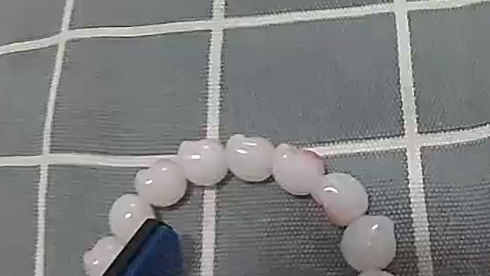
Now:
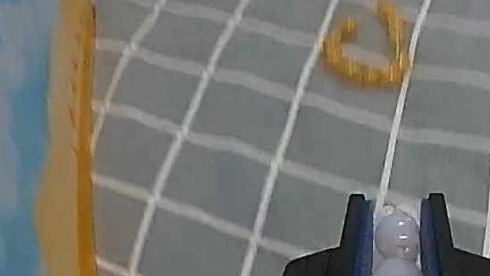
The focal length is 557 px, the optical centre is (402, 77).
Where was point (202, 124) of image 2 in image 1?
out of view
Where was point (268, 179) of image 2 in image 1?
out of view
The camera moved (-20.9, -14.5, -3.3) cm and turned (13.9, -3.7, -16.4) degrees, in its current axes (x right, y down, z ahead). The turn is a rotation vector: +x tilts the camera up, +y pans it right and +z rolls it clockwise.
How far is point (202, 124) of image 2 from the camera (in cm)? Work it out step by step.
In image 1: out of view, so can't triangulate
Estimated depth ~ 25.3 cm
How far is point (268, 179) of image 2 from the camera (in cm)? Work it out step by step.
In image 1: out of view, so can't triangulate
Estimated depth ~ 24.0 cm
